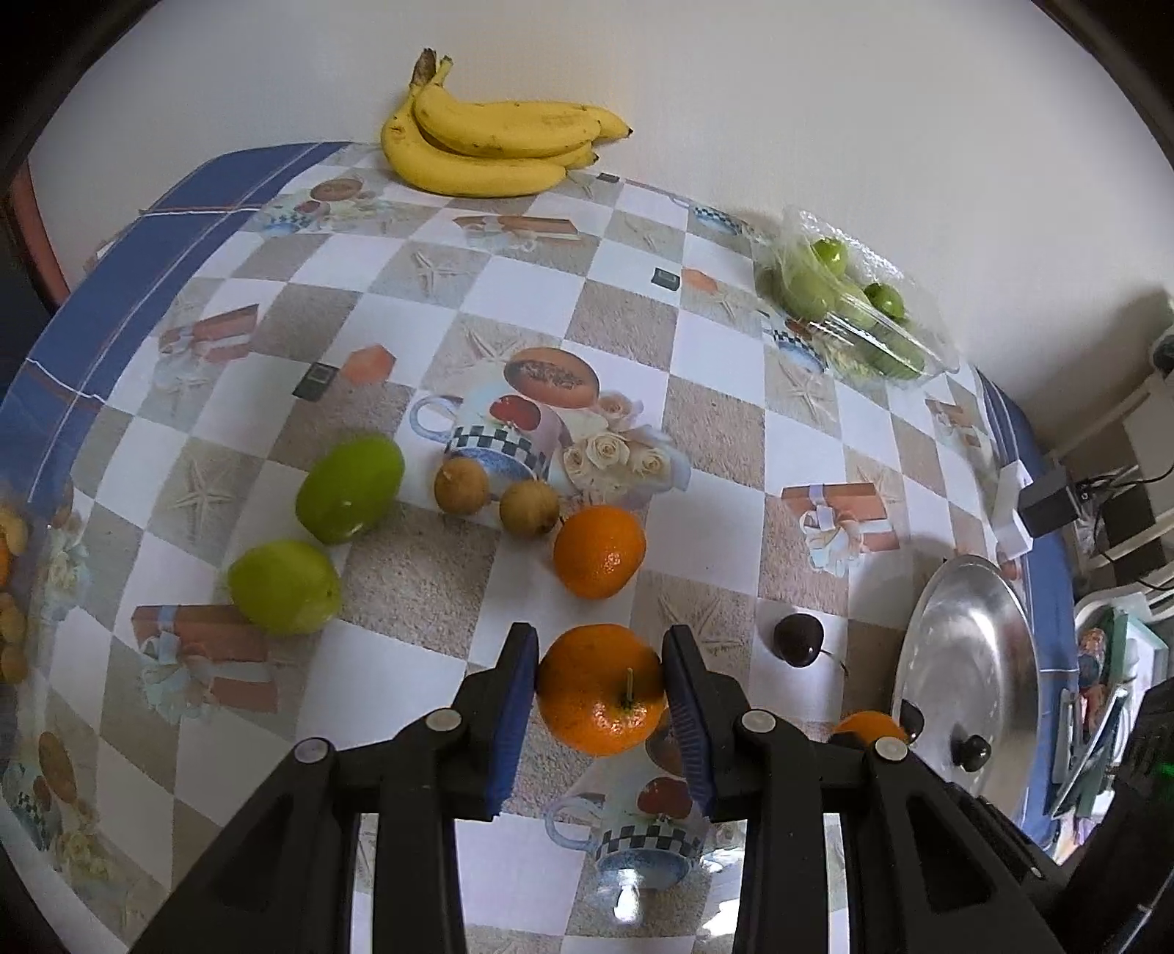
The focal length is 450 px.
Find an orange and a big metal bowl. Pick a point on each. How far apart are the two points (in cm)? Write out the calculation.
Orange: pixel (601, 544), depth ~ 17.6 cm
Big metal bowl: pixel (968, 671), depth ~ 24.0 cm
Gap in the image plane ~ 30.0 cm
Depth gap = 24.0 - 17.6 = 6.4 cm
Distance = sqrt(gap in the image plane**2 + depth gap**2) = sqrt(30.0**2 + 6.4**2) = 30.7 cm
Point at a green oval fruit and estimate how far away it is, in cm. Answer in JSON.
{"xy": [348, 492], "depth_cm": 16.3}
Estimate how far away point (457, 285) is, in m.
0.249
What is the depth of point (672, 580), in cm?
21.4
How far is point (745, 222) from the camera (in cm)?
37.3
